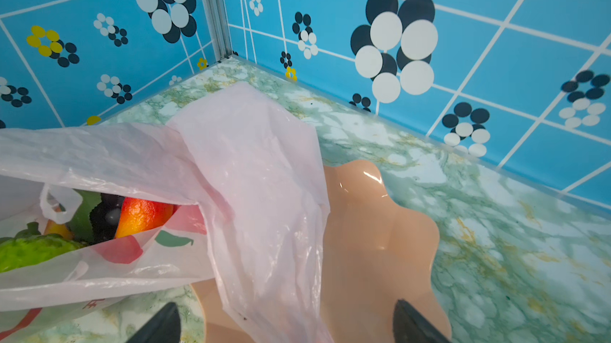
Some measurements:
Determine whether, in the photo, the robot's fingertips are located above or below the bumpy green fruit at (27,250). below
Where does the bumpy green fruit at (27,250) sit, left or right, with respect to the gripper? left
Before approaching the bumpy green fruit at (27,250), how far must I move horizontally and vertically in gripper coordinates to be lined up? 19.6 centimeters left, then 4.3 centimeters down
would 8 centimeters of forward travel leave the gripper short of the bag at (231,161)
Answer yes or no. yes
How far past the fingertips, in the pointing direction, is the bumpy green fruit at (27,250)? 8.1 centimeters
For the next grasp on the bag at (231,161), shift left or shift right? left
